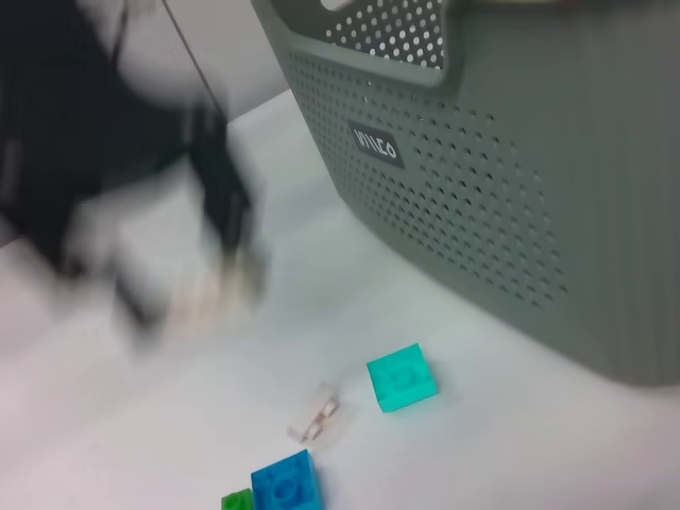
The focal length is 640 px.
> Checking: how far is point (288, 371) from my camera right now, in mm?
395 millimetres
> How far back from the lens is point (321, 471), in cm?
32.7 centimetres
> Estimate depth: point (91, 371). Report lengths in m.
0.474 metres
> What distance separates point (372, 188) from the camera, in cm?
40.3 centimetres
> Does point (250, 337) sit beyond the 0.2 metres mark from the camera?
yep
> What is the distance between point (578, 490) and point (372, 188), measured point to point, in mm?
208 millimetres
